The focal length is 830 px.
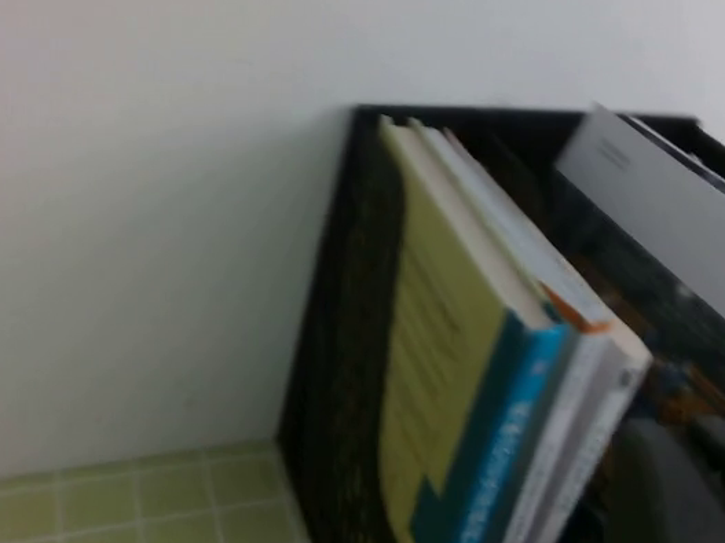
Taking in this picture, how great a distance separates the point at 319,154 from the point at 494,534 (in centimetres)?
22.7

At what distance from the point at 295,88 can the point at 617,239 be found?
19.9 cm

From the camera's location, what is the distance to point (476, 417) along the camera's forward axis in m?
0.35

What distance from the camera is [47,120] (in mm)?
411

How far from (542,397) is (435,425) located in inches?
2.34

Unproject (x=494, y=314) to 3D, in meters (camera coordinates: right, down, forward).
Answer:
(0.053, 0.017, 0.333)

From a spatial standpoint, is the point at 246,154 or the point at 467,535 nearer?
the point at 467,535

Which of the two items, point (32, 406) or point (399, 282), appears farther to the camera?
point (32, 406)

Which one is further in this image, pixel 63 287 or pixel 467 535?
pixel 63 287

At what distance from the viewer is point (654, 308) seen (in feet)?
1.48

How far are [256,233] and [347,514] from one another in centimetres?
17.6

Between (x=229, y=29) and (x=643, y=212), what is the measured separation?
0.790ft

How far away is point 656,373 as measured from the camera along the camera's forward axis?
0.45 m

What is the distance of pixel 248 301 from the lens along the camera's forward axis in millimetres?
535

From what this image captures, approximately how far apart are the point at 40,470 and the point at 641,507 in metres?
0.55

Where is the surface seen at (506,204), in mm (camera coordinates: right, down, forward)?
(69, -32, 397)

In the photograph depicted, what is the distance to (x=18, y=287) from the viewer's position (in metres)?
0.47

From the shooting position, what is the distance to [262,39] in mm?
424

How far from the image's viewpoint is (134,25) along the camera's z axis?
15.56 inches

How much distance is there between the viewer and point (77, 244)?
1.523 ft

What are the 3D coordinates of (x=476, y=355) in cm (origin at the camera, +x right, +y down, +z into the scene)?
(4.7, 3.5, 34.6)
